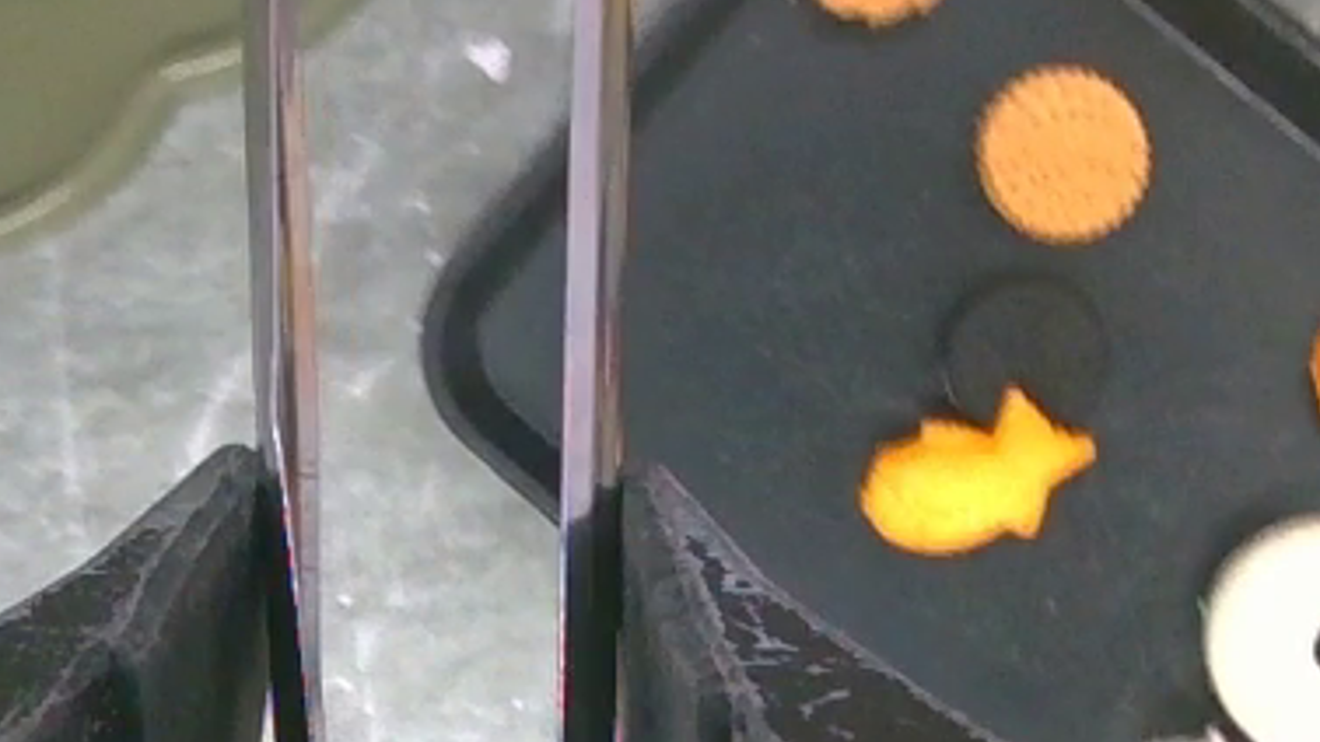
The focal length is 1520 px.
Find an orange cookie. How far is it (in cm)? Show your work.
Pixel: (1059, 145)
Opposite edges: (1002, 93), (1126, 217)
Size in the image = √((1126 − 1002)² + (217 − 93)²) = 175 px
True size ≈ 5.0 cm
Depth = focal length × true size ÷ size in the image = 1520 × 5.0 ÷ 175 = 43.4 cm
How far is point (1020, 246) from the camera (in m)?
0.44
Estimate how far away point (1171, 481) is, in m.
0.44
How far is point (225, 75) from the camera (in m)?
0.45
